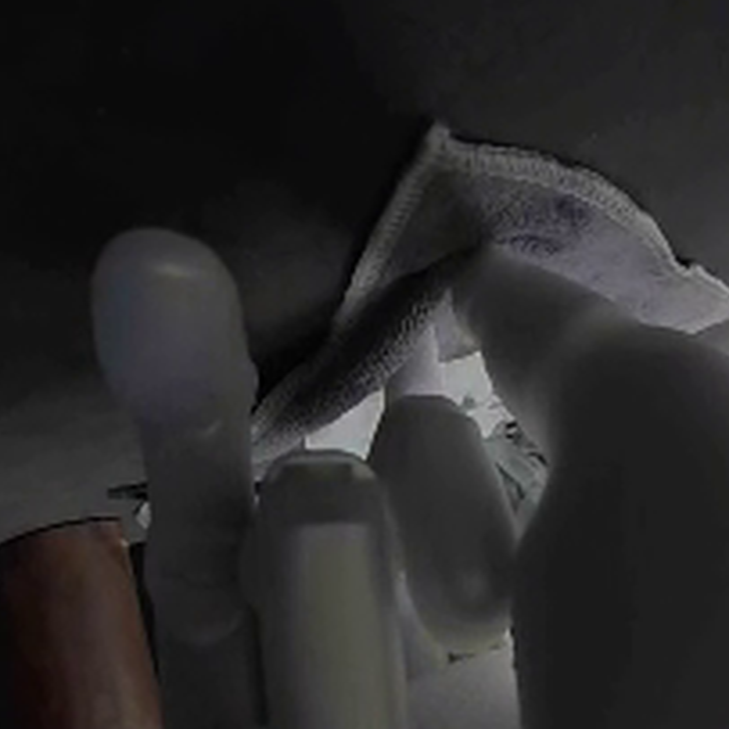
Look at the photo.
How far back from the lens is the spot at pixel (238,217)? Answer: ~9.2 cm.
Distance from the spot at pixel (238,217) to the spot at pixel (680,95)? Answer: ~9.1 cm.
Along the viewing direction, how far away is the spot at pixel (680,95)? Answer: ~8.1 cm.
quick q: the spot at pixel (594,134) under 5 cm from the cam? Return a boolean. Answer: False
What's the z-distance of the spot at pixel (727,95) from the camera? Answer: ~8.1 cm.
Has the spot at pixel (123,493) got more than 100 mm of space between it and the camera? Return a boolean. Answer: True
